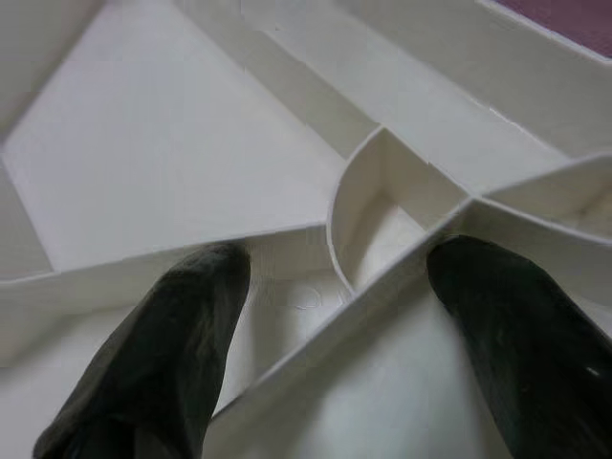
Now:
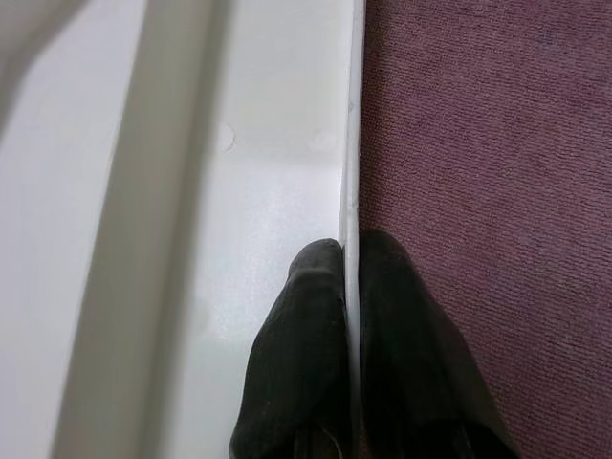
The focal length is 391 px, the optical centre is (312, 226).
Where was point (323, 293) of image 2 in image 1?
on the gripper
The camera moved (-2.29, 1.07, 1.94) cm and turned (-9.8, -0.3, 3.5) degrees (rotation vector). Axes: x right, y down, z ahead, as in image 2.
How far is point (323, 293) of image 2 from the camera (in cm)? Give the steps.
Match in image 1: it moves with the camera, so can't triangulate
Estimated depth ≈ 7.0 cm
